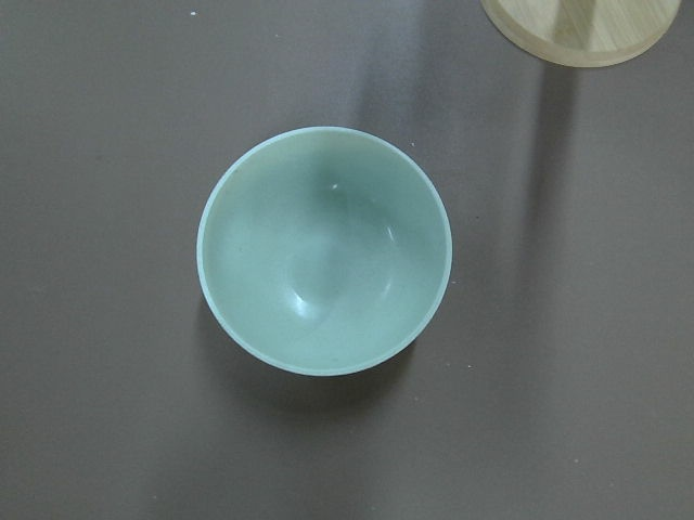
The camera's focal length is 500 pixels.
1. delta depth point (x=640, y=125) vs point (x=444, y=492)? I need it in cm. Tell me briefly.
Behind point (x=444, y=492), at a greater camera distance, sits point (x=640, y=125), by 4.8 cm.
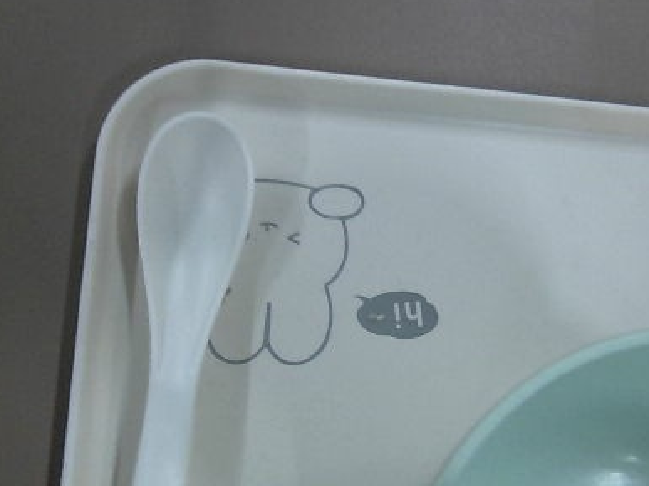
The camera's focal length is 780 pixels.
2. delta depth point (x=614, y=49) vs point (x=56, y=394)? I need it in cm. Tell me briefly.
Behind point (x=56, y=394), at a greater camera distance, sits point (x=614, y=49), by 4.4 cm.
